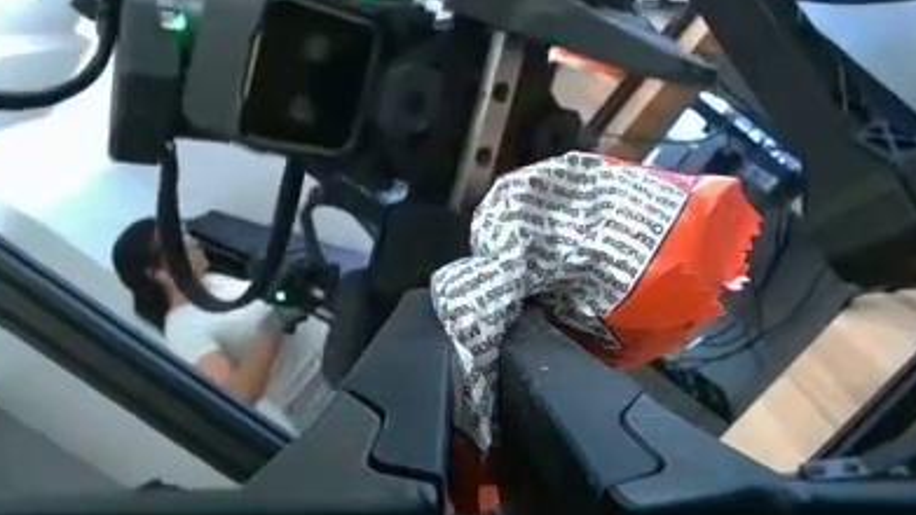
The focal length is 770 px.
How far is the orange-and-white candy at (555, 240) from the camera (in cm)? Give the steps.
True size ≈ 3.2 cm
Endpoints: (513, 171), (633, 369)
Size in pixels = √((633 − 513)² + (369 − 171)²) = 232 px
Distance from the camera = focal length × true size / size in pixels = 770 × 3.2 / 232 = 10.6 cm
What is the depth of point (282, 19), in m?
0.22
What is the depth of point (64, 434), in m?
2.99
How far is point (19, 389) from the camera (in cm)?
296.3
